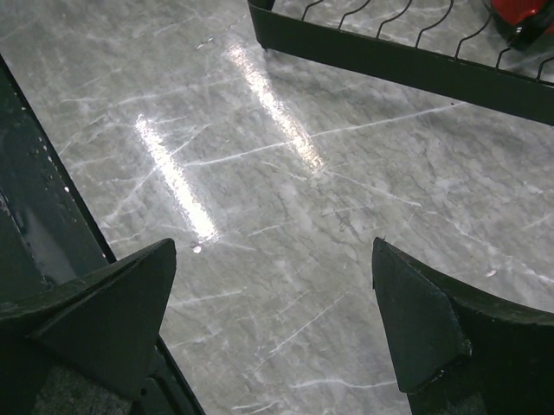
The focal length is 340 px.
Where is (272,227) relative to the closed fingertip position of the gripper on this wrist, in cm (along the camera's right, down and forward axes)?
(-0.5, 0.1, 16.7)

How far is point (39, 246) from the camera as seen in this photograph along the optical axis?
13.05 inches

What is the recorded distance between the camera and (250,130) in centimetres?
32.9

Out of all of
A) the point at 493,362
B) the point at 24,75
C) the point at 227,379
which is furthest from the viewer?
the point at 24,75

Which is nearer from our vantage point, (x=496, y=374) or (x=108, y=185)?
(x=496, y=374)

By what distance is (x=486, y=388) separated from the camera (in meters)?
0.066

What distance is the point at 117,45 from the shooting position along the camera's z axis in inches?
13.98

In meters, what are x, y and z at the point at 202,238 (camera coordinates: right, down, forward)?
(-0.076, 0.030, 0.321)

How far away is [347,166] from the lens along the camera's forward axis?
31.6cm

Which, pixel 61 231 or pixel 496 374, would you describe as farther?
pixel 61 231

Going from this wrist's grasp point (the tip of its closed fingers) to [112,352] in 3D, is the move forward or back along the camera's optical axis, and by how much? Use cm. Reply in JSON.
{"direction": "back", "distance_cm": 5.4}

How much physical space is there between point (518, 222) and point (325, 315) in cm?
18.9

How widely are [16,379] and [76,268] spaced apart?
0.992 ft

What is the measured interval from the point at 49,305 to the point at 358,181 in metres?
0.271

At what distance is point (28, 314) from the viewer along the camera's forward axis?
0.225 feet

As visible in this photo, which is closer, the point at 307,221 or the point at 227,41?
the point at 307,221

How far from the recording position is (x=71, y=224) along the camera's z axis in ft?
1.092

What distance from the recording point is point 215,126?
0.333 meters

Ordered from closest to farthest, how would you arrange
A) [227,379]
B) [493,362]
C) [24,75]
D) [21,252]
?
1. [493,362]
2. [227,379]
3. [21,252]
4. [24,75]

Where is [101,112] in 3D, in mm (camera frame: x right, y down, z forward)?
(-187, -96, 347)

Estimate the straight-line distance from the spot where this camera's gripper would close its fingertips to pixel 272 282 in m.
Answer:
0.168

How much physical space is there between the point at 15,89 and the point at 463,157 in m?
0.462

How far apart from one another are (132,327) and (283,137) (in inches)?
9.73

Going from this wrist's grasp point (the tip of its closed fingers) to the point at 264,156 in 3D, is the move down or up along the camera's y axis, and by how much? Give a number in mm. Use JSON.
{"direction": "up", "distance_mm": 66}

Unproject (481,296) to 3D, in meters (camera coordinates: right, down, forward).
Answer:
(0.050, 0.023, 0.085)

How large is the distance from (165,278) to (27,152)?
1.034ft

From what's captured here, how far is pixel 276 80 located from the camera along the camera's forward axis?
33.3 centimetres
